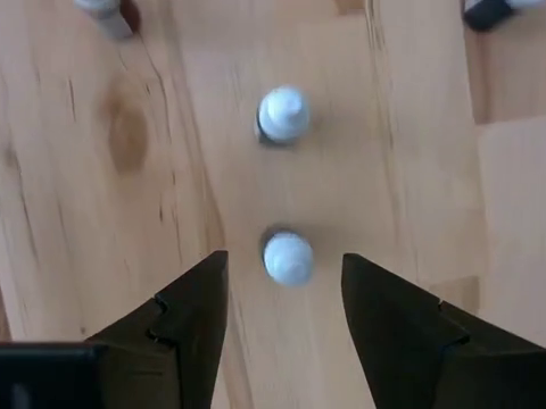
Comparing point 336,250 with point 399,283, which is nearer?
point 399,283

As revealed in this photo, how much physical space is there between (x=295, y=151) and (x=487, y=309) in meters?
0.123

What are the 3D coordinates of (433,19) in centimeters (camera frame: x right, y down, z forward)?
(7.3, -8.4, 16.9)

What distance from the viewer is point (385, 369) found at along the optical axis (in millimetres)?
81

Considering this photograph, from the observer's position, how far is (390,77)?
0.171 m

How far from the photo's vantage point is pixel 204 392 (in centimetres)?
7.6

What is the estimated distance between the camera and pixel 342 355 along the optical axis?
0.578ft

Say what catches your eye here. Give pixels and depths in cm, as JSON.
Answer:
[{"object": "white-capped food coloring bottle", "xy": [287, 258], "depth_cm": 12.5}]

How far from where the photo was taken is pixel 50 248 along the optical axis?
15.7 cm

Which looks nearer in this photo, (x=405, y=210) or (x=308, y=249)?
(x=308, y=249)

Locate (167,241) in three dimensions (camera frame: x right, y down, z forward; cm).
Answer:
(-4.7, 1.7, 16.3)

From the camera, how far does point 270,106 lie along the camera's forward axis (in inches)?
4.80

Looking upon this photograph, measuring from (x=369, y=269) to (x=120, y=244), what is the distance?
0.114m

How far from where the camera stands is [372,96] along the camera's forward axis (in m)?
0.171

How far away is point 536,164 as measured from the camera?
0.180m

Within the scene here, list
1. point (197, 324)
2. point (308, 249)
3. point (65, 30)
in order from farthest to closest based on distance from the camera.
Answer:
point (65, 30)
point (308, 249)
point (197, 324)

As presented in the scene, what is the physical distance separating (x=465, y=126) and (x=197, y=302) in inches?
6.27

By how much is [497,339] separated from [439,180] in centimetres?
12.7
